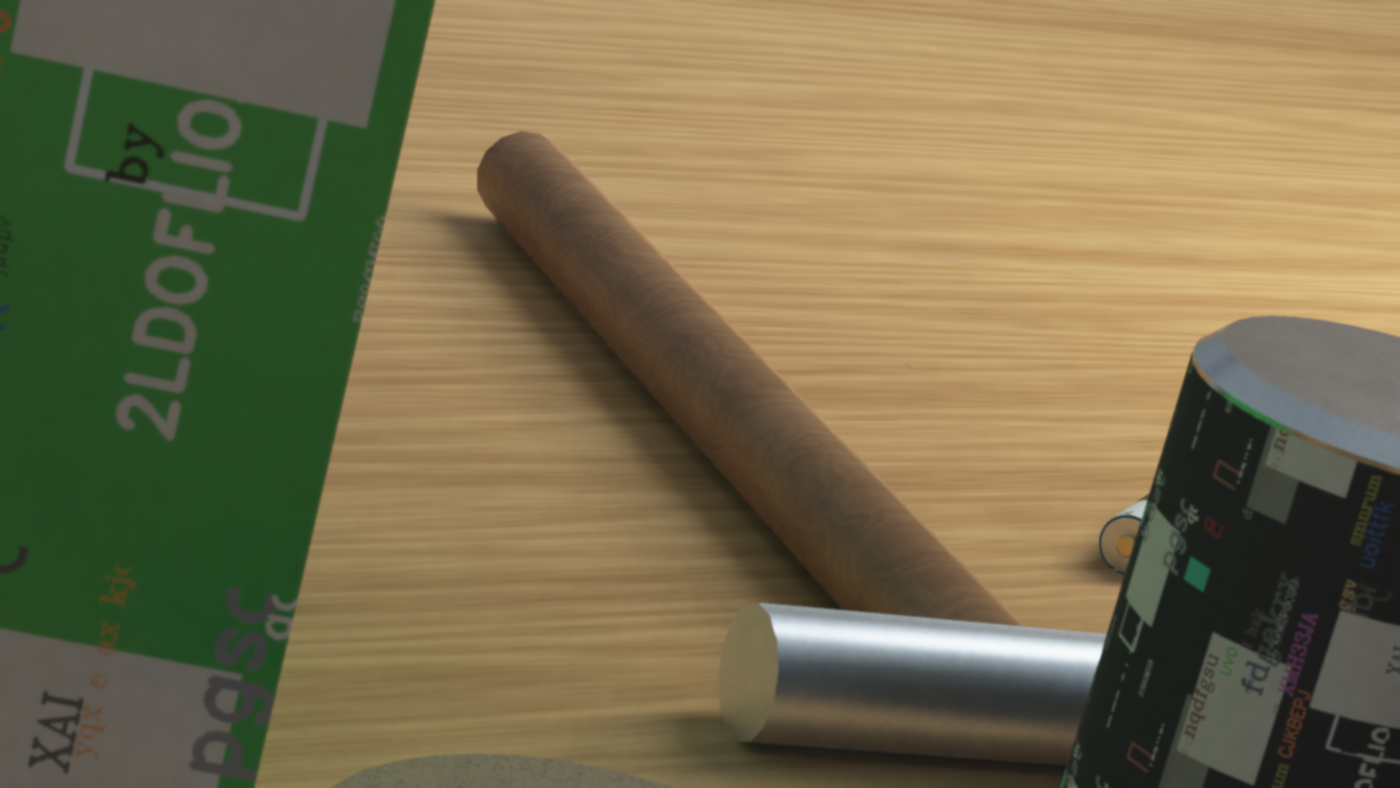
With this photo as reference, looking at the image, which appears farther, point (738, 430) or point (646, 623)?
point (738, 430)

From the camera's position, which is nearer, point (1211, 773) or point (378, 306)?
point (1211, 773)

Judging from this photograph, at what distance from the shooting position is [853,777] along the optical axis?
28.61 inches

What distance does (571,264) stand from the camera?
0.95m

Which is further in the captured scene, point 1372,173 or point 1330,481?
point 1372,173

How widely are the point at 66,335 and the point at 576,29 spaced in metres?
0.70

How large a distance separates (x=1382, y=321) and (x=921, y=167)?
15.1 centimetres

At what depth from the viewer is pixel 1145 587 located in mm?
665

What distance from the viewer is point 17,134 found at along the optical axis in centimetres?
55.5

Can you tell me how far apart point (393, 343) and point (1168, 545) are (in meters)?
0.29

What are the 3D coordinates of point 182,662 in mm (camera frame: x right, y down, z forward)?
(-79, 41, 585)

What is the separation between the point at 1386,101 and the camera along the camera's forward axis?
4.849 ft

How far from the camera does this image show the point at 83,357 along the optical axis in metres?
0.57

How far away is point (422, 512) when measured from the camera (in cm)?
80.3

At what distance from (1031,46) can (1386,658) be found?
790mm

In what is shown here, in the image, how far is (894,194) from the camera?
115.4 cm

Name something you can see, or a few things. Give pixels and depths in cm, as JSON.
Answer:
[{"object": "hammer", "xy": [816, 503], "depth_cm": 81.0}]

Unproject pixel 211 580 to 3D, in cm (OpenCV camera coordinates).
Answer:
(-7.4, 2.8, 58.1)
